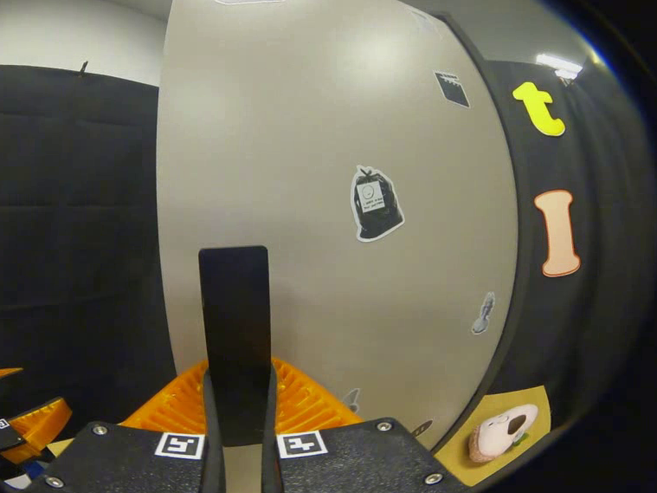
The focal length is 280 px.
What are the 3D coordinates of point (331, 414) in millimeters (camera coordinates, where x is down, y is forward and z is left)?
(75, 92, -8)

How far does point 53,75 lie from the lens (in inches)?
14.23

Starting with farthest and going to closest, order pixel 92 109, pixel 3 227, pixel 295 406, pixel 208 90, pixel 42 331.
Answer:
pixel 92 109 → pixel 42 331 → pixel 3 227 → pixel 208 90 → pixel 295 406

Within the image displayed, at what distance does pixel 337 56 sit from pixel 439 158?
0.109m

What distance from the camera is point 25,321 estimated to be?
350mm

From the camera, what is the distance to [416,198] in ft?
0.543

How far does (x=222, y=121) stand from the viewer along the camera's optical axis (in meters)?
0.154

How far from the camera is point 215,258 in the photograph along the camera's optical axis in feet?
0.382

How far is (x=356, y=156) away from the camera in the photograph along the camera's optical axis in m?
0.163

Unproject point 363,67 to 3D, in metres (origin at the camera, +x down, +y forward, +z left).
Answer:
(-0.143, 0.161, -0.038)

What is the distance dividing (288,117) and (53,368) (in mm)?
884

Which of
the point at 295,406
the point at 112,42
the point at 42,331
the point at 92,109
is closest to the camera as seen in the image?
the point at 295,406

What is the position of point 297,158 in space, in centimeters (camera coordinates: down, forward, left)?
(-6.1, 16.0, 1.7)

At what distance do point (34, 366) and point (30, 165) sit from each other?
2.163ft

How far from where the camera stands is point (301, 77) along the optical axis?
15.9 centimetres

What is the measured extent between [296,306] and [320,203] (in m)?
0.071

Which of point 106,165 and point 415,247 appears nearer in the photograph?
point 415,247

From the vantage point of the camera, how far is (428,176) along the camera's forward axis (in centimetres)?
16.5

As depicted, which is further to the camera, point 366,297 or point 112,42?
point 112,42

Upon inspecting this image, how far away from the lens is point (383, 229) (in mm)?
165

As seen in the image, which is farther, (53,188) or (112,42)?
(112,42)

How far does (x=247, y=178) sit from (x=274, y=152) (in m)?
0.026

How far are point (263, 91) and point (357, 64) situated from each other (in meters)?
0.075
